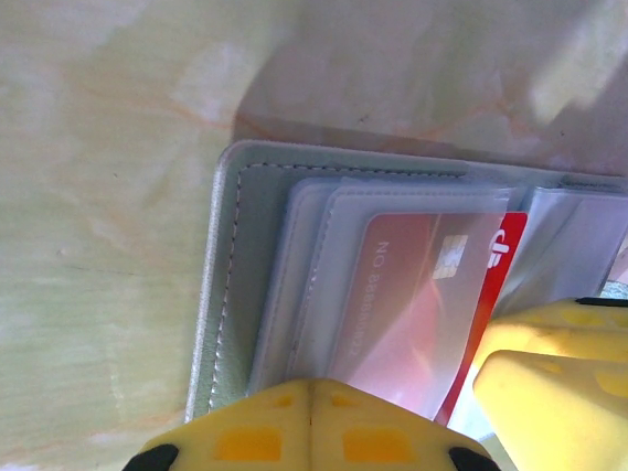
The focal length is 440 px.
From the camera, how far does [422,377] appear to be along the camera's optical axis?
0.113 metres

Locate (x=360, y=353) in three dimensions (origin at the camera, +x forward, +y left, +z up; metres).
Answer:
(0.093, -0.010, -0.025)

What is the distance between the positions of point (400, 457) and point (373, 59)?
67 mm

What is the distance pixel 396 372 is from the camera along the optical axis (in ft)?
0.342

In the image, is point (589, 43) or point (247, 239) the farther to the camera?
point (589, 43)

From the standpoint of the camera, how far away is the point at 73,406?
2.89 inches

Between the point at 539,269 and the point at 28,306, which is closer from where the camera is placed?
the point at 28,306

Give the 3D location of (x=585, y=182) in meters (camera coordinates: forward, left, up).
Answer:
(0.137, -0.086, 0.017)

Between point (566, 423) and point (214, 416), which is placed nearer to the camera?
point (214, 416)

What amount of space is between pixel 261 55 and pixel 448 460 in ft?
0.214

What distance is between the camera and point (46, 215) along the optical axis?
0.059 metres

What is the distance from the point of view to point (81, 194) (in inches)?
2.39

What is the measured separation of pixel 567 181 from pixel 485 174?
41 mm

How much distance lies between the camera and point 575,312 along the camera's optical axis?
13.2 cm

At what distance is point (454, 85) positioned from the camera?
0.091 m

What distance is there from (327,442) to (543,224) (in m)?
0.091

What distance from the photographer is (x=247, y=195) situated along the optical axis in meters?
0.074

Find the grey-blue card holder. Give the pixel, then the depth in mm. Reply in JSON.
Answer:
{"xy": [230, 274], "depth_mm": 78}
